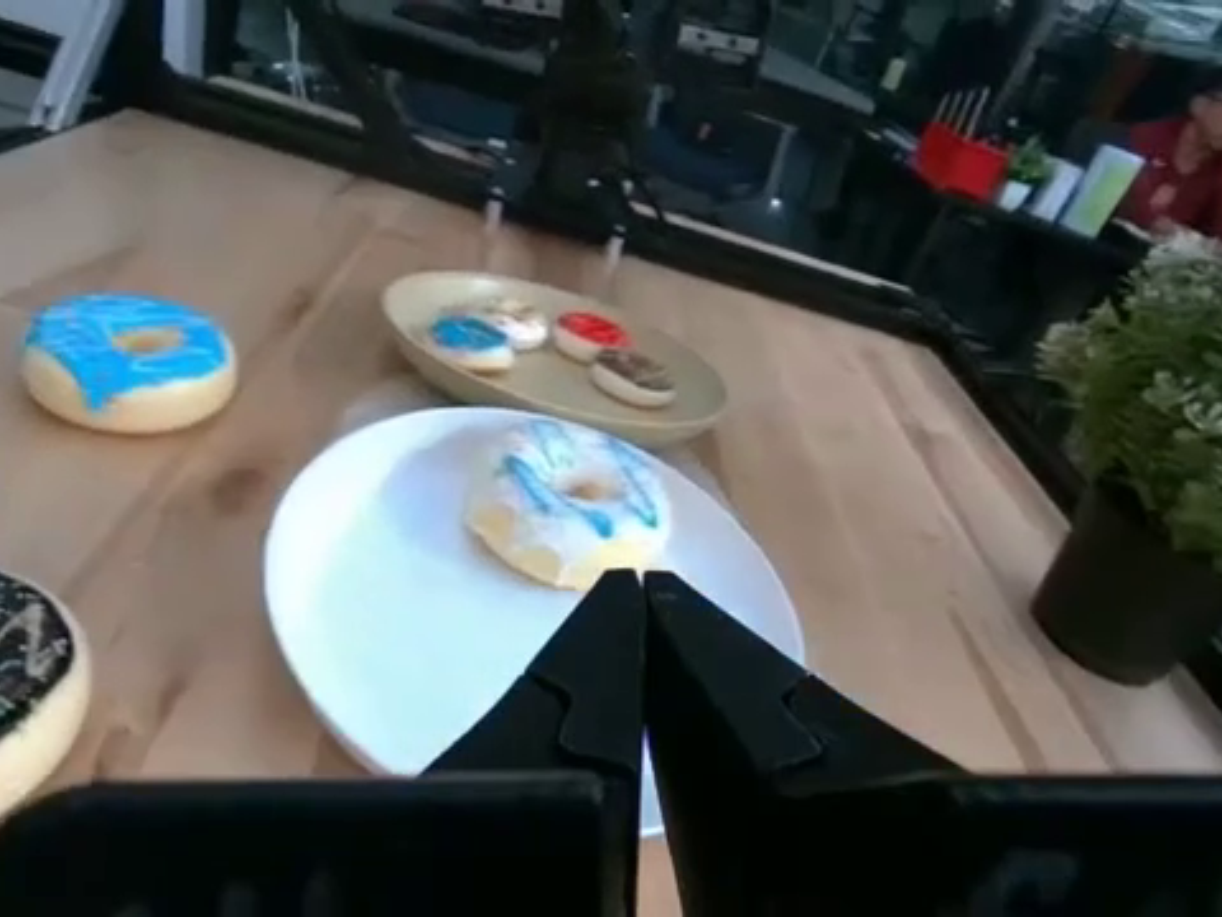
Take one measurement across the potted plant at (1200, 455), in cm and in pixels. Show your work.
Real span: about 17.8 cm
Endpoints: (1200, 240), (1200, 645)
Span in pixels = 645 - 240 = 405 px
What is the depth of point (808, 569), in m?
0.399
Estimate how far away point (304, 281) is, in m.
0.504
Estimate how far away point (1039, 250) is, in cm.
268.6
